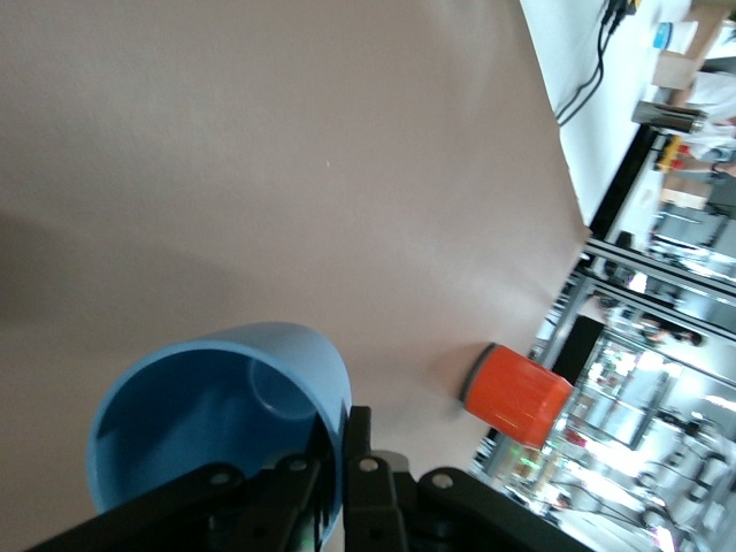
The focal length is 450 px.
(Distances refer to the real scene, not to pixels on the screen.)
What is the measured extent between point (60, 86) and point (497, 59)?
19.12 inches

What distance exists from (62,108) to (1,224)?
6.9cm

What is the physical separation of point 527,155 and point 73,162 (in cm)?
68.4

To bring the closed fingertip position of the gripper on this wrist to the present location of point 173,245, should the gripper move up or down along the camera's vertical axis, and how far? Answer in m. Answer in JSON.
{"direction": "up", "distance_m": 0.087}

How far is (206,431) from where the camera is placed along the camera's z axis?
0.603ft

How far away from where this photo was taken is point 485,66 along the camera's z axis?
53.9 centimetres

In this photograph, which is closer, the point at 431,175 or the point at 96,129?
the point at 96,129

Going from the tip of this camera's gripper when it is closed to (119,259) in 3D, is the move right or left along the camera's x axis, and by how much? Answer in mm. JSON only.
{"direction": "left", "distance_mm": 153}

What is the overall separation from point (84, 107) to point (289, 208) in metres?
0.172

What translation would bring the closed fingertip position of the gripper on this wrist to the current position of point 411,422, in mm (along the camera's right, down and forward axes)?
(86, 209, 688)

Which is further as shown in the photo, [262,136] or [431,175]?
[431,175]

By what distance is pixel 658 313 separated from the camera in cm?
180.1

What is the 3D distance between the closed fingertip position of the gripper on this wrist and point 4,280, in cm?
21.6

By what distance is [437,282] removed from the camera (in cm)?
68.7

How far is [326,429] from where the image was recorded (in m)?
0.141

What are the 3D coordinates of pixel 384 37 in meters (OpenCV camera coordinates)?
(0.011, -0.214, 0.388)

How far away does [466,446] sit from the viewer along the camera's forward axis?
1322mm

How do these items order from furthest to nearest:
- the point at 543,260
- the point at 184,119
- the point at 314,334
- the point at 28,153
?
the point at 543,260
the point at 184,119
the point at 28,153
the point at 314,334

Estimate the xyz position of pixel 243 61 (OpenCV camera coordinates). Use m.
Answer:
(-0.086, -0.148, 0.298)

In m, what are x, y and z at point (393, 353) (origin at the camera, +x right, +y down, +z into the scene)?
(0.033, 0.109, 0.668)

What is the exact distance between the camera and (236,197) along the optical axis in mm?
338

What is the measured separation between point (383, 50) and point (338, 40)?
5.7cm

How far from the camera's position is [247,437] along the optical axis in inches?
8.00

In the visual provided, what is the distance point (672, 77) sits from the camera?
3.758ft

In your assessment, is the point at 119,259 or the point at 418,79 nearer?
the point at 119,259

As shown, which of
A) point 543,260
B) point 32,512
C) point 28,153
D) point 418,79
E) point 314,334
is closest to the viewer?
point 314,334

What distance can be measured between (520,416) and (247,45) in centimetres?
89.0
